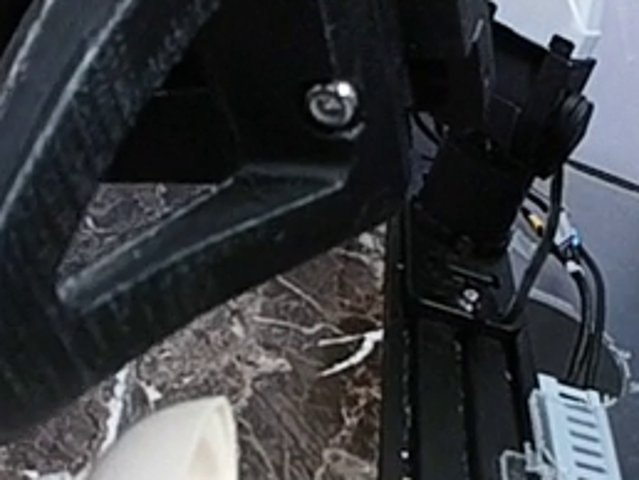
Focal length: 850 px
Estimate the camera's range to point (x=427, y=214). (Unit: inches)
20.5 inches

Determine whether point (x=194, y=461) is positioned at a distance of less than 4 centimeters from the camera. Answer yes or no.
No

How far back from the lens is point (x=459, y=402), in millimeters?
412 millimeters

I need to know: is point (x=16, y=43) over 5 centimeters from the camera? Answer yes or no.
Yes

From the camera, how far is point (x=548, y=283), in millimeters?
534 millimeters

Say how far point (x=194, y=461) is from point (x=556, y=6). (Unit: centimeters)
40.1 centimeters

